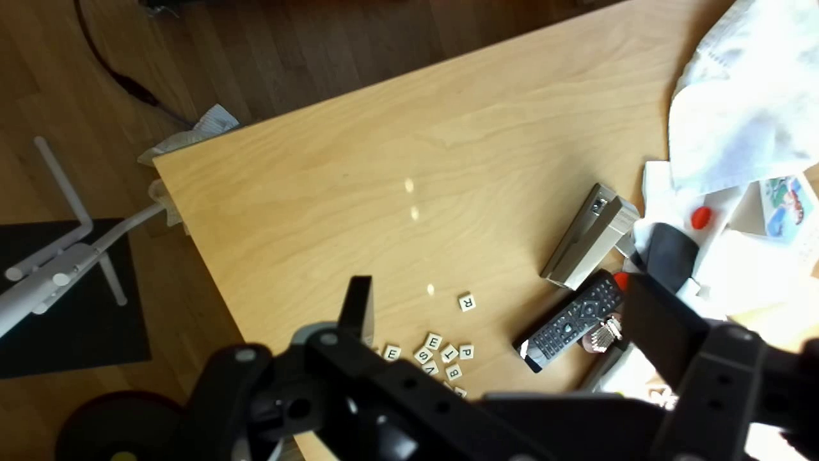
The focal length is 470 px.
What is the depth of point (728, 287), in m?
0.70
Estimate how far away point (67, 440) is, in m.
1.28
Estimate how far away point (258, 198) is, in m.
0.50
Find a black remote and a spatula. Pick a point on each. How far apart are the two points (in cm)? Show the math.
Black remote: at (569, 320), depth ≈ 61.2 cm
Spatula: at (671, 258), depth ≈ 67.0 cm
Difference across the image ≈ 18.2 cm
Depth difference = 67.0 − 61.2 = 5.8 cm
Distance = √(difference across the image² + depth difference²) = √(18.2² + 5.8²) = 19.1 cm
